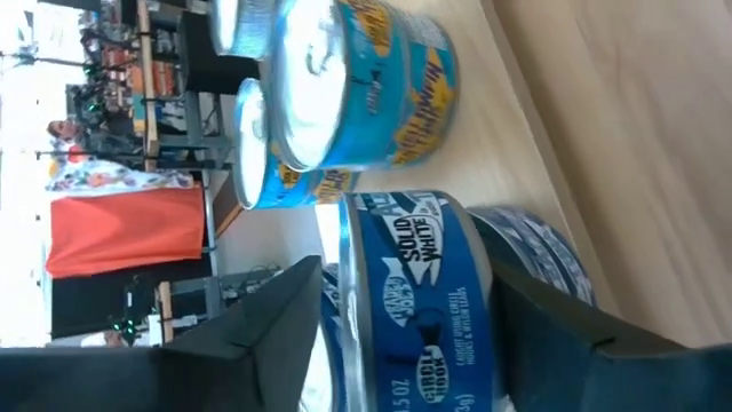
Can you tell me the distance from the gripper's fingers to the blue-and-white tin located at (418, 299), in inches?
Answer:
I estimate 1.0 inches.
